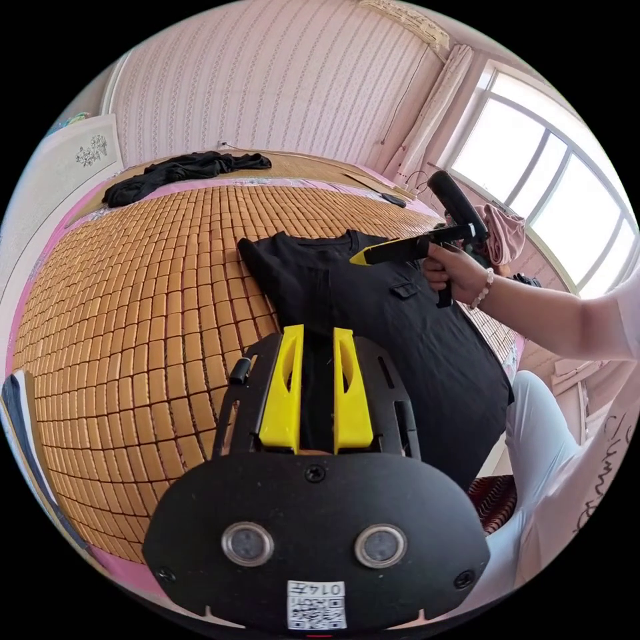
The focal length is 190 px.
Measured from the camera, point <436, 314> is 39 cm away.
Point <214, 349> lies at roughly 22 cm from the camera.
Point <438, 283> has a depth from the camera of 25 cm.
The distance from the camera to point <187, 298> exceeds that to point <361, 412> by 18 cm.
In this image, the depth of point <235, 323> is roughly 25 cm.
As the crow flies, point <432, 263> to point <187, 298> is 38 cm.
